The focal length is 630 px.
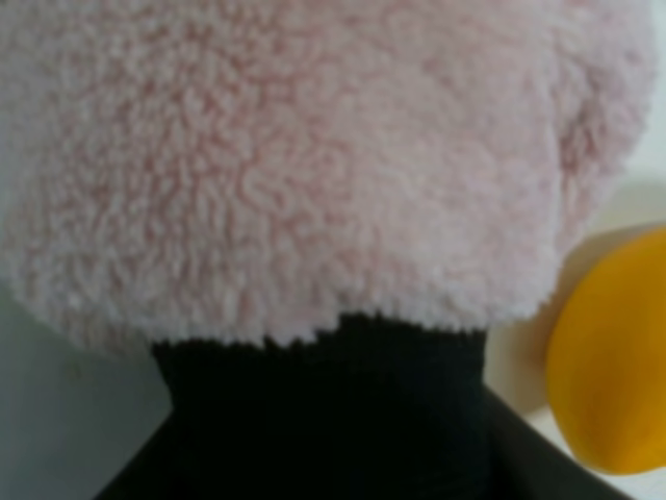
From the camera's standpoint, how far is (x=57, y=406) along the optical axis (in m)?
0.10

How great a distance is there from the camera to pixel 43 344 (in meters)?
0.10

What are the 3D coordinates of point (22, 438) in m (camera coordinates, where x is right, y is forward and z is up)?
(-0.049, 0.101, -0.030)

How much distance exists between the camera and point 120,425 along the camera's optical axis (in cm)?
10.7

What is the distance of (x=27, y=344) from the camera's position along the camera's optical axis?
0.332ft

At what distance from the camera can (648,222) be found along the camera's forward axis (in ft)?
0.56

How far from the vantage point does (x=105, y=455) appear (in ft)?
0.35

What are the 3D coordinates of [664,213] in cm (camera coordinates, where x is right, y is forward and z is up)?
(9.2, 17.6, 0.9)

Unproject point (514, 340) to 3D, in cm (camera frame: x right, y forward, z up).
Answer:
(4.2, 14.8, -2.2)

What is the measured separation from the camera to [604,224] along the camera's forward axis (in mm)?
162

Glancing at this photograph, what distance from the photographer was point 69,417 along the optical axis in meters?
0.10

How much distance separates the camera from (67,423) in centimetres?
10.4
